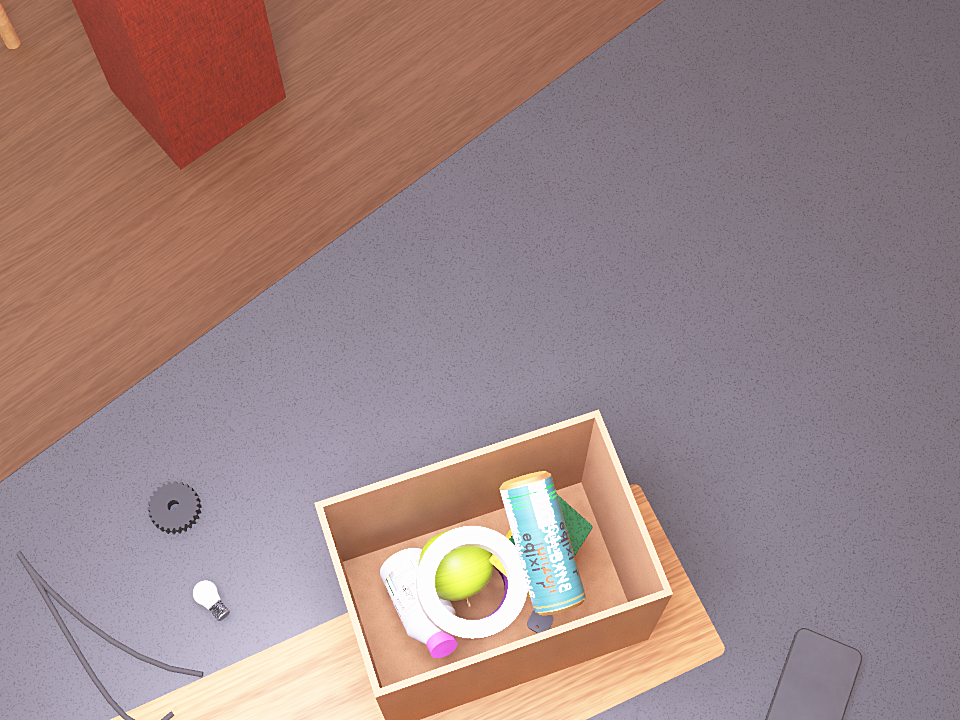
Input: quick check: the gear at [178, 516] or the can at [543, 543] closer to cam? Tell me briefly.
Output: Going with the can.
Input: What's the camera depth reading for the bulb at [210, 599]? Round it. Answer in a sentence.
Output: It's roughly 1.6 metres from the lens.
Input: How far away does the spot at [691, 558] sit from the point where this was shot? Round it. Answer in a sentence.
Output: Its depth is about 1.6 metres.
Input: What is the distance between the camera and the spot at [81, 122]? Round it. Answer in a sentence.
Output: Its depth is about 2.7 metres.
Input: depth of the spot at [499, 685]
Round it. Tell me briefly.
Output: Maybe 1.5 metres.
